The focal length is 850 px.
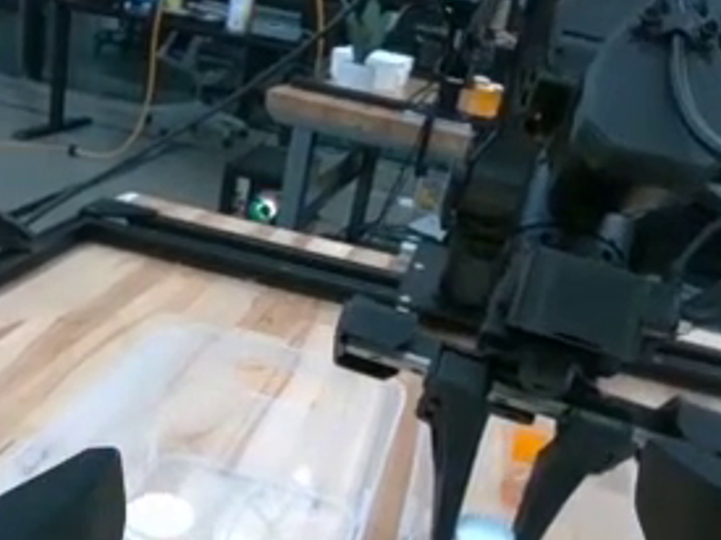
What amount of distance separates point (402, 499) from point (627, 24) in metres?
0.281

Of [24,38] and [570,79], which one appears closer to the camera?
[570,79]

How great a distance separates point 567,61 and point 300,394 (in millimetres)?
294

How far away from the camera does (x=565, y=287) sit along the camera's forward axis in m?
0.329

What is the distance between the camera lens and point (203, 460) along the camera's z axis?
48.4 cm

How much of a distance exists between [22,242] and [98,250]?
0.335 ft

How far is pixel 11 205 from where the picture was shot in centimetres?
344.2

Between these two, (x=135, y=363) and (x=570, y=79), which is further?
(x=135, y=363)

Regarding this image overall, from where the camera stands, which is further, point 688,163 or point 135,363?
point 135,363

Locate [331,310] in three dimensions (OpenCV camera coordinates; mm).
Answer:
(-27, 37, 759)

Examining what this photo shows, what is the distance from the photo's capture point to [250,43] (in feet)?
11.714

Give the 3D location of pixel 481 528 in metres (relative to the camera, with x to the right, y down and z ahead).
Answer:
(0.051, 0.111, 0.361)

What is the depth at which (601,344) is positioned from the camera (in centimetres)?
32.6

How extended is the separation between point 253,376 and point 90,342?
12.1cm

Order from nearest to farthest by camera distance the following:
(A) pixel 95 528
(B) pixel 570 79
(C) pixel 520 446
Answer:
(A) pixel 95 528
(B) pixel 570 79
(C) pixel 520 446

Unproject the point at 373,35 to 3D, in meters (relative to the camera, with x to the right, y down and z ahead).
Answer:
(0.029, -0.637, 2.382)

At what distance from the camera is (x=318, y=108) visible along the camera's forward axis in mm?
2028

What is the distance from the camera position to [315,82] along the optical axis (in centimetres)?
217.2

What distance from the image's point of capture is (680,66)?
13.45 inches

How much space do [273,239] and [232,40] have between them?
288.5 centimetres

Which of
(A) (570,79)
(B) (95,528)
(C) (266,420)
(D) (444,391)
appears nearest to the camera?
(B) (95,528)

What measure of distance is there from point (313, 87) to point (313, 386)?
161.4 cm

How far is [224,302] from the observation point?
72.9 cm
